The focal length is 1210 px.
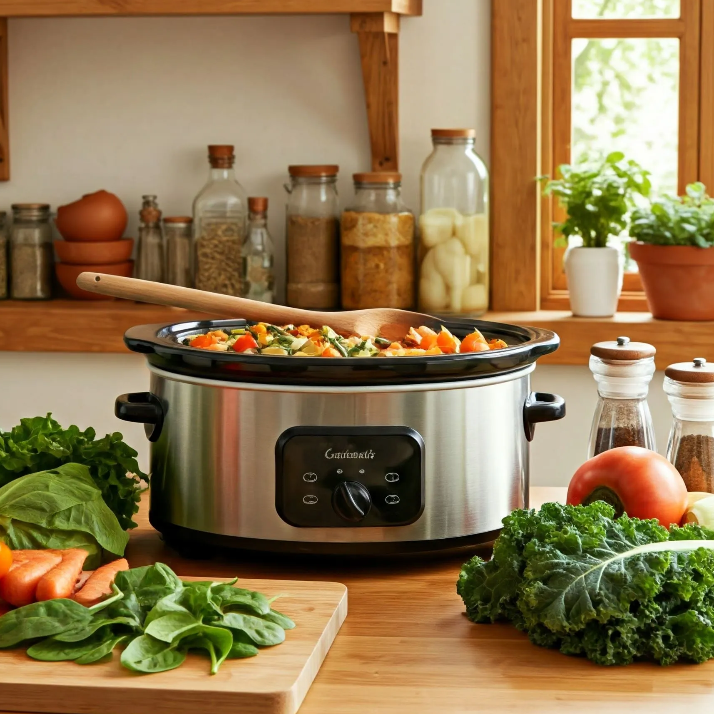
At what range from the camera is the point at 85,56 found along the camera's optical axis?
2786 millimetres

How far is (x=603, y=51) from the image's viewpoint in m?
2.70

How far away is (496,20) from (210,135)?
2.27 feet

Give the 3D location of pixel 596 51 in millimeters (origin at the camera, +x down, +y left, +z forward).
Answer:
(-682, -536, 2701)

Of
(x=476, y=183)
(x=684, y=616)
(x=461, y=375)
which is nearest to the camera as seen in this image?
(x=684, y=616)

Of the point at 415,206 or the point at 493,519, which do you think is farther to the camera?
the point at 415,206

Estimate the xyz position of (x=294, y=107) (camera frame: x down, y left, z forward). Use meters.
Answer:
(-0.56, 0.14, 2.72)

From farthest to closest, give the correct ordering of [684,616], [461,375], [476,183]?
[476,183] → [461,375] → [684,616]

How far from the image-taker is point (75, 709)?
891mm

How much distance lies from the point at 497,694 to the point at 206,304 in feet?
1.86

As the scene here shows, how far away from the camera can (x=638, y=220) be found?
2.56 meters

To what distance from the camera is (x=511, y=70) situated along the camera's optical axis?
2598 millimetres

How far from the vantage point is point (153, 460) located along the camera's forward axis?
1.28 metres

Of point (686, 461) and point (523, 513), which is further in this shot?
point (686, 461)

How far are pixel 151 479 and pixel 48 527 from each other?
6.3 inches

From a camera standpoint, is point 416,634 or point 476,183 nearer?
point 416,634

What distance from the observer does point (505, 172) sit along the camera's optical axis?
2637 millimetres

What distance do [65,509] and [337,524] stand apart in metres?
0.26

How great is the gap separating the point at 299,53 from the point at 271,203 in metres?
0.34

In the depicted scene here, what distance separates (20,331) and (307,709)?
1.96 meters

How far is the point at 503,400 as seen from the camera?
47.7 inches

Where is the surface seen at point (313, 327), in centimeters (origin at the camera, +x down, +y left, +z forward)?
(-3, 5, 139)

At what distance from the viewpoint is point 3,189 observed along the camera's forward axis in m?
2.85
